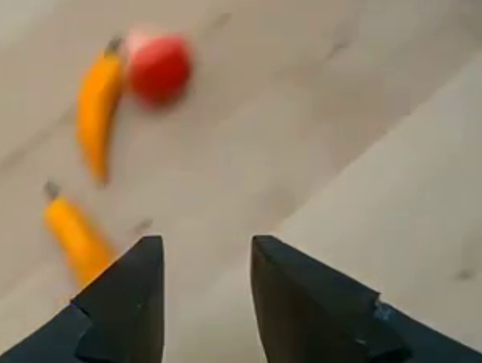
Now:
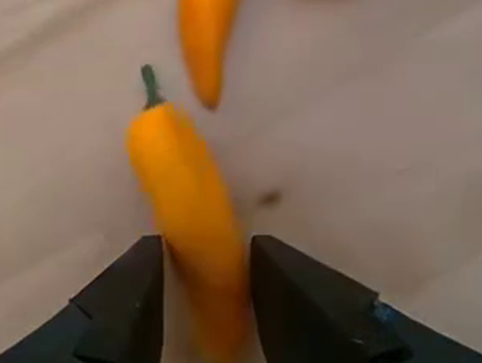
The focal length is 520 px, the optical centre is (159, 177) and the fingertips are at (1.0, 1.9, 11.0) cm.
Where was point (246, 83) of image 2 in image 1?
[122, 170]
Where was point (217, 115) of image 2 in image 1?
[106, 190]
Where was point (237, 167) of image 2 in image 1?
[120, 215]
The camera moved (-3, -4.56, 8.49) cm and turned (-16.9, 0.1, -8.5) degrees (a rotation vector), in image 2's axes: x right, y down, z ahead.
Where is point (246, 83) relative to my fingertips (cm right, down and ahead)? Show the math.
In image 1: (122, 170)
Lens distortion: small
With the camera's turn undone = (122, 170) rotated by (16.9, -0.1, 8.5) degrees = (133, 6)
Shift in x = 133 - 246 = -113 px
Pixels from centre = 133 - 159 = -26 px
Depth = (focal length * move right - pixels from centre * move ahead) / shift = (520 * (-3) - (-26) * 8.49) / (-113) = (-1560 - (-220.74)) / (-113) = -1339.26 / (-113) = 11.9 cm
Right of the camera = (x - centre x) * depth / focal length = (246 - 159) * 11.9 / 520 = 2.0 cm
Down from the camera = (y - centre y) * depth / focal length = (83 - 177) * 11.9 / 520 = -2.2 cm
Offset = (right, down, depth) - fingertips = (2.0, -2.2, 11.9) - (1.0, 1.9, 11.0) = (1.0, -4.1, 0.9) cm
Between the fingers? no
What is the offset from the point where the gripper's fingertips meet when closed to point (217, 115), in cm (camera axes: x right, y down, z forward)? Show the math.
In image 1: (106, 190)
Lens distortion: small
With the camera's turn undone = (106, 190) rotated by (16.9, -0.1, 8.5) degrees = (113, 25)
Shift in x = 113 - 217 = -104 px
Pixels from centre = 113 - 159 = -46 px
Depth = (focal length * move right - pixels from centre * move ahead) / shift = (520 * (-3) - (-46) * 8.49) / (-104) = (-1560 - (-390.54)) / (-104) = -1169.46 / (-104) = 11.2 cm
Right of the camera = (x - centre x) * depth / focal length = (217 - 159) * 11.2 / 520 = 1.2 cm
Down from the camera = (y - centre y) * depth / focal length = (115 - 177) * 11.2 / 520 = -1.3 cm
Offset = (right, down, depth) - fingertips = (1.2, -1.3, 11.2) - (1.0, 1.9, 11.0) = (0.2, -3.2, 0.2) cm
Between the fingers? no
